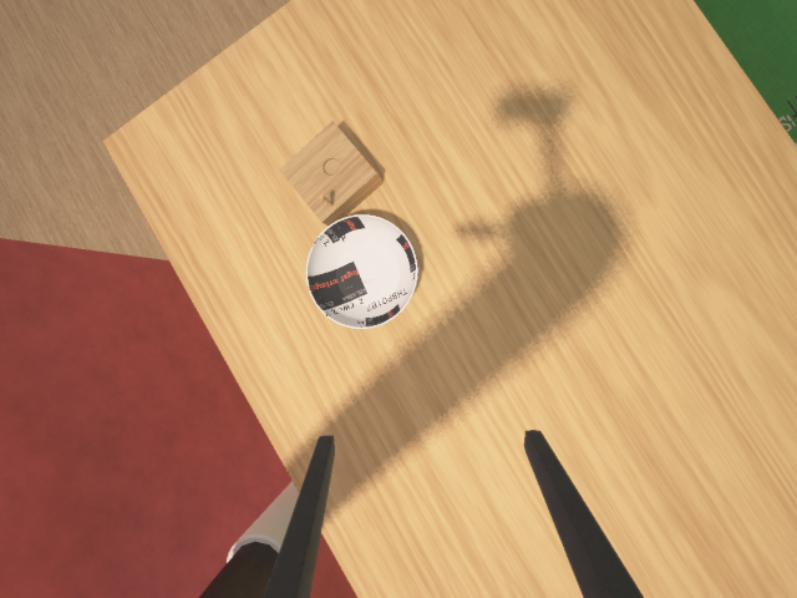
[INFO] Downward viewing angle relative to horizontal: 82°
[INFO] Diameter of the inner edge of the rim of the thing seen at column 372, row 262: 13.0 cm
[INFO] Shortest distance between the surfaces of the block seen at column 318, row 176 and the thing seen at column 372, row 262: 0.9 cm
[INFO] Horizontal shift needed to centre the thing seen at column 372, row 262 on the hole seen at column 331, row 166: 12.9 cm
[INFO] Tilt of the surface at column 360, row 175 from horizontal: 0°
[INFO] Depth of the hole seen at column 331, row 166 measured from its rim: 0.5 cm
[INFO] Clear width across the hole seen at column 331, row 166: 2.1 cm
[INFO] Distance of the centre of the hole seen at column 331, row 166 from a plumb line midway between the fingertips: 24.9 cm
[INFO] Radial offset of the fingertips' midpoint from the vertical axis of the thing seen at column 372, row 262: 13.2 cm
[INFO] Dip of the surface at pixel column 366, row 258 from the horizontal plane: 0°
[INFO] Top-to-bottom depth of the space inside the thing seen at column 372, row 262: 3.8 cm
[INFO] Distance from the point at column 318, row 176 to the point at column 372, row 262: 12.1 cm
